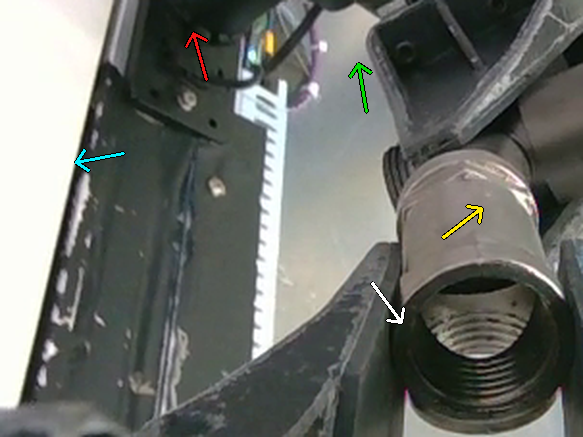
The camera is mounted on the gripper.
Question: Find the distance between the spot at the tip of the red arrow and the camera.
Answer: ~21.1 inches

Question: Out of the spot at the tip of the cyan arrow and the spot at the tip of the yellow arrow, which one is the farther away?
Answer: the spot at the tip of the cyan arrow

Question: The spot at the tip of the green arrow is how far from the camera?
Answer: ~26.4 inches

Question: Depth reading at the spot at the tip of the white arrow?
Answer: ~4.4 inches

